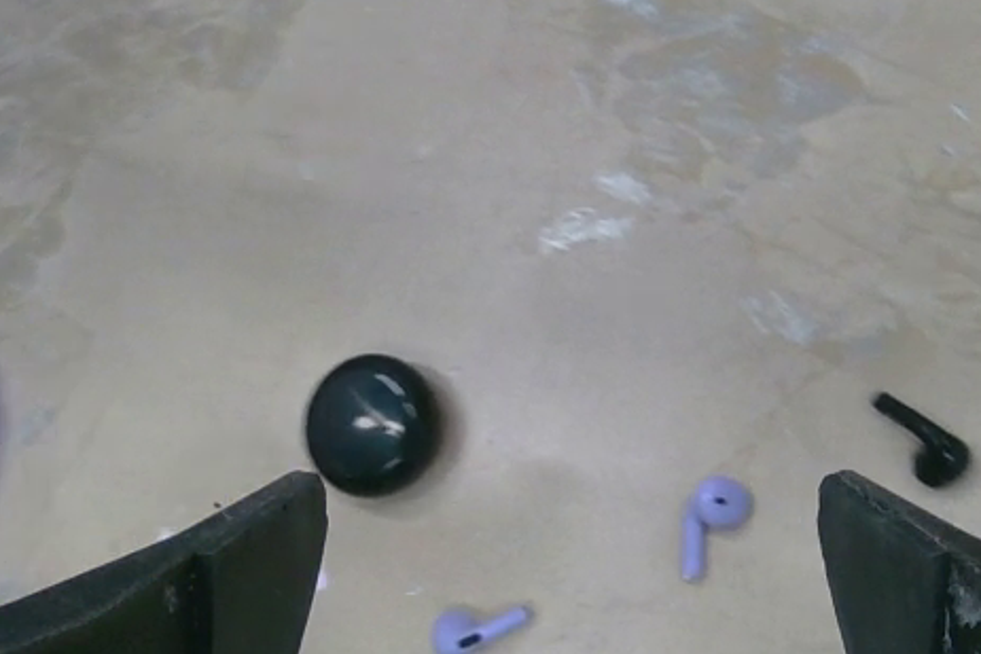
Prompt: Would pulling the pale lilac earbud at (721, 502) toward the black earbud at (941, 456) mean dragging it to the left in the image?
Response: no

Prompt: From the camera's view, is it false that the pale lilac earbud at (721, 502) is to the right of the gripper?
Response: no

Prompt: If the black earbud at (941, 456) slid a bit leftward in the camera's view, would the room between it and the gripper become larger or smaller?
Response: smaller

